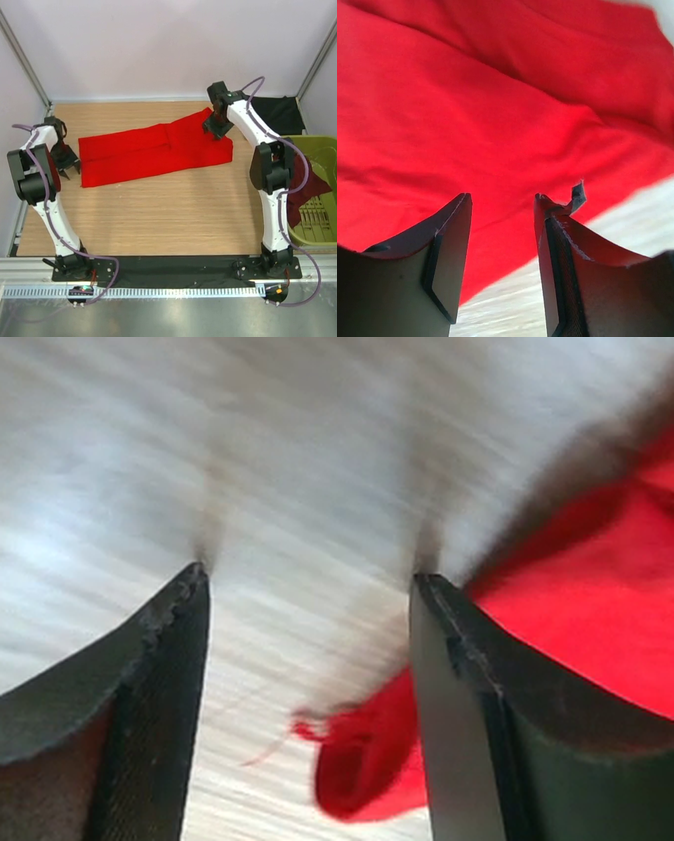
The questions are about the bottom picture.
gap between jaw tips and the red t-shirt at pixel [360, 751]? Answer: 5 centimeters
